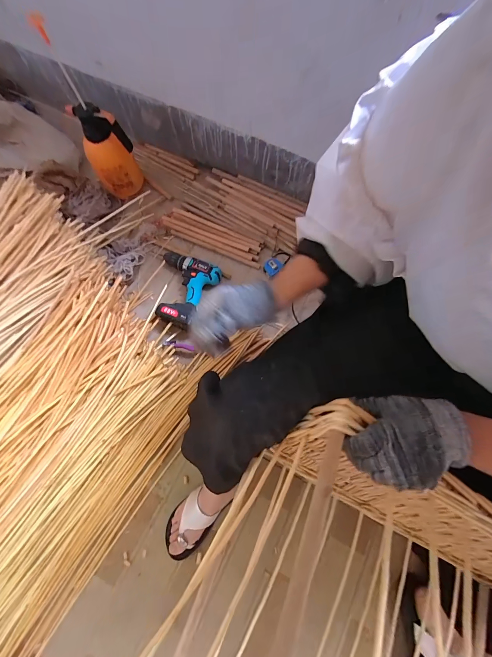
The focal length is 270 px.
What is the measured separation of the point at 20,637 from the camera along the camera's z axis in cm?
55.6

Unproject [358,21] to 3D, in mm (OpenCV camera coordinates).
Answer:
(177, -483, 434)

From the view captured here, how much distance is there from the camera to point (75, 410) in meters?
0.633

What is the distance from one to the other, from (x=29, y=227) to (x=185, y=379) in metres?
0.526

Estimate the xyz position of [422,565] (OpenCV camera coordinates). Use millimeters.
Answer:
(396, 530, 600)

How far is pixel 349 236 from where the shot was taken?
13.19 inches

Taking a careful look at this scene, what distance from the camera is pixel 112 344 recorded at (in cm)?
64.7

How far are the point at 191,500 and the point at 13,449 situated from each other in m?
0.421

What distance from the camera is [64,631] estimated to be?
1.874ft

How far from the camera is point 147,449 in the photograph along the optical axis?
2.174 feet

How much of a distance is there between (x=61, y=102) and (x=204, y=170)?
21.47 inches

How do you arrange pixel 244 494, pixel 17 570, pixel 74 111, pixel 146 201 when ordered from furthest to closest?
pixel 146 201 → pixel 74 111 → pixel 17 570 → pixel 244 494

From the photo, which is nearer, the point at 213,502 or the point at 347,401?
the point at 347,401

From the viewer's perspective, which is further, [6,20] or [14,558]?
[6,20]

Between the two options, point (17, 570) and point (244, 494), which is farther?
point (17, 570)

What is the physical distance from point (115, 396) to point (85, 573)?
403 millimetres

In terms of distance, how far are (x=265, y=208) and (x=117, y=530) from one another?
0.966 m

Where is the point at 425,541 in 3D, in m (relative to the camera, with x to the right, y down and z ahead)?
(0.336, 0.400, 0.505)

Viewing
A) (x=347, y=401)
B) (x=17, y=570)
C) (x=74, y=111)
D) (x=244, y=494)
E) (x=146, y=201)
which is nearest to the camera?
(x=347, y=401)

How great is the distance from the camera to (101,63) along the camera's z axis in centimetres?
71.2

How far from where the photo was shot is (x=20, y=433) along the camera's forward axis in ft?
1.980

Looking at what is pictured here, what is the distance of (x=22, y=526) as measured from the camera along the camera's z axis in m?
0.580

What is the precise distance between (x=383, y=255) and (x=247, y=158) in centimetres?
67.6
